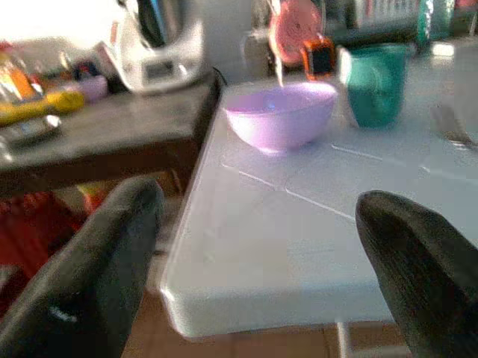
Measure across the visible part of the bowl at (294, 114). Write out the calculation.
Actual span ≈ 12.0 cm
Opposite edges: (232, 129), (333, 106)
Apparent span = √((333 - 232)² + (129 - 106)²) = 104 px
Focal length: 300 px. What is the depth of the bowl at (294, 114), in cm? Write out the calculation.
Depth = focal length · actual span / apparent span = 300 · 12.0 / 104 = 34.6 cm
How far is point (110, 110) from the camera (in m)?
0.839
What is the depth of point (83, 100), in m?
0.982
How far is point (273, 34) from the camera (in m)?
0.746
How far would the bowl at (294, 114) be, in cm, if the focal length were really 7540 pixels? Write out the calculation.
Depth = focal length · actual span / apparent span = 7540 · 12.0 / 104 = 870.0 cm
